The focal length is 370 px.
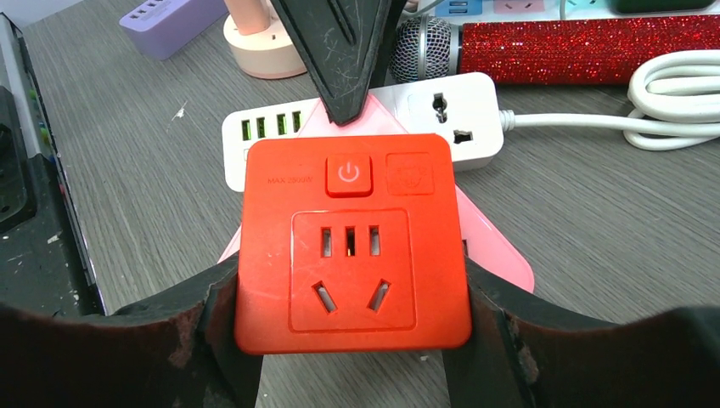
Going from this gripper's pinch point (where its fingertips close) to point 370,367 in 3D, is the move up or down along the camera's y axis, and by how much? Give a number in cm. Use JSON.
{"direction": "down", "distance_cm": 6.1}

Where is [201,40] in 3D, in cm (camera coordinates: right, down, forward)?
(-16.1, -16.5, 36.6)

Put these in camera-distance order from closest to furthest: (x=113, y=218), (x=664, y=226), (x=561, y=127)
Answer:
1. (x=664, y=226)
2. (x=561, y=127)
3. (x=113, y=218)

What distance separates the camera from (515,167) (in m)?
0.222

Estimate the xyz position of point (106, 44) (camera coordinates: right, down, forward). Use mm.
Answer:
(-278, -174, 395)

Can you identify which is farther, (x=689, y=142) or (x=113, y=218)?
(x=113, y=218)

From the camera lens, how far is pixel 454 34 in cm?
23.4

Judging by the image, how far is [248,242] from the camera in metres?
0.101

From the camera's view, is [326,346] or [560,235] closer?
[326,346]

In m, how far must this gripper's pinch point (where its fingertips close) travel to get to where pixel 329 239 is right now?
0.047

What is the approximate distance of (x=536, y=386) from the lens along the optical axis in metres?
0.062

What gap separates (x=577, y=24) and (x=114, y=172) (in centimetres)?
34.1

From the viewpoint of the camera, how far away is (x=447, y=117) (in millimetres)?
203

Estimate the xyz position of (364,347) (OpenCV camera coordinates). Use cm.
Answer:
(0.1, 3.6, 9.3)

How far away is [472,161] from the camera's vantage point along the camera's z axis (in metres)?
0.203

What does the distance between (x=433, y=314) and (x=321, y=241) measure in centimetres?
3.5

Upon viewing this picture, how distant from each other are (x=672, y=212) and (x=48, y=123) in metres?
0.478

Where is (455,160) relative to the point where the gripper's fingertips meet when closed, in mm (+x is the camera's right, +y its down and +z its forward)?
(54, -41, 51)

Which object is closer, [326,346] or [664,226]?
[326,346]

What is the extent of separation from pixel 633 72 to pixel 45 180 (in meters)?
0.425

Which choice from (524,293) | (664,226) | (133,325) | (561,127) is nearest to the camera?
(133,325)

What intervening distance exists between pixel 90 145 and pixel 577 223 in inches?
14.34

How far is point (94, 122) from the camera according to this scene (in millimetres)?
319

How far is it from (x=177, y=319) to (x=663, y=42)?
0.281 m

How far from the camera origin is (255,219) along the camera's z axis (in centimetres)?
10.3

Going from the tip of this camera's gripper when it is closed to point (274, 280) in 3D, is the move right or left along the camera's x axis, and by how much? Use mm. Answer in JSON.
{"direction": "left", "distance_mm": 20}

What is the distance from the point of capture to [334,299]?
0.096 meters
